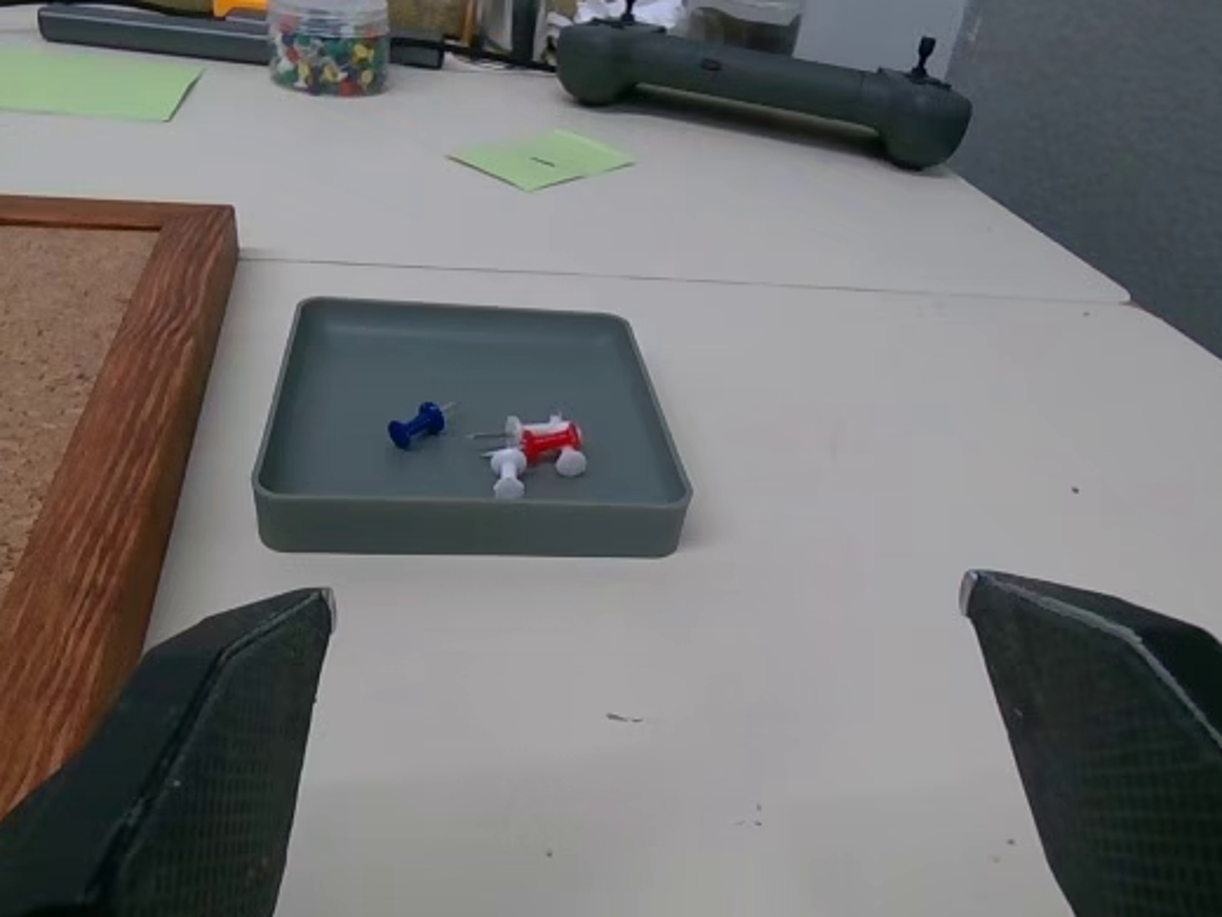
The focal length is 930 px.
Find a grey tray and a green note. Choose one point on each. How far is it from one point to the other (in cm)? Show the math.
Grey tray: pixel (334, 490), depth ≈ 20.1 cm
Green note: pixel (560, 156), depth ≈ 44.8 cm
Offset across the image ≈ 17.7 cm
Depth offset = 44.8 − 20.1 = 24.7 cm
Distance = √(offset across the image² + depth offset²) = √(17.7² + 24.7²) = 30.4 cm
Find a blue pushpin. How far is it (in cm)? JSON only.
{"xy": [428, 422], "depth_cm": 22.3}
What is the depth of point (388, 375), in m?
0.243
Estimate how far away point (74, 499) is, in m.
0.170
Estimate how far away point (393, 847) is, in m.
0.139
